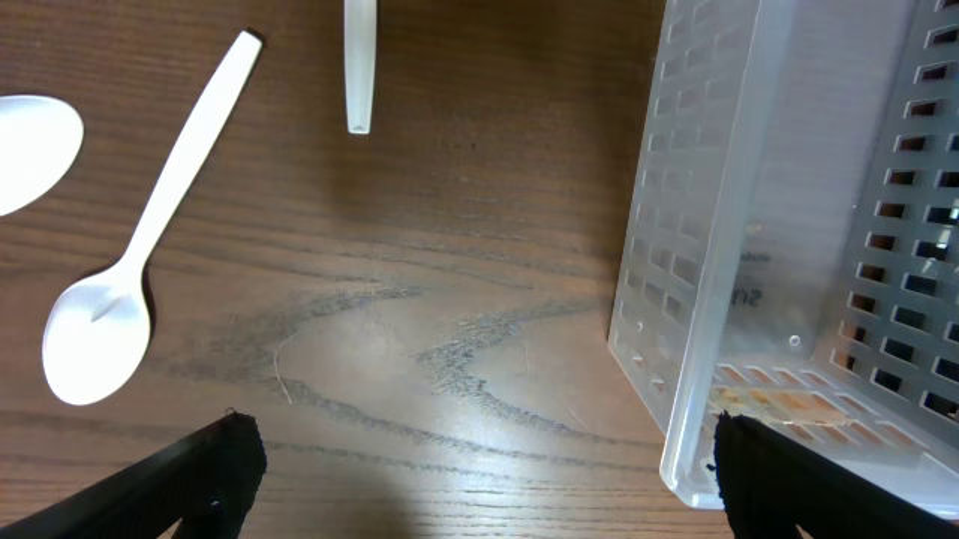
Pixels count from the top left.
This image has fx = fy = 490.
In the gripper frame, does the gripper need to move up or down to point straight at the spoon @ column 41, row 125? Up.
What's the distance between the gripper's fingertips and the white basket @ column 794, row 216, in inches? 7.5 in.
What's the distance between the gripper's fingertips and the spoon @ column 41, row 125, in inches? 7.9 in.
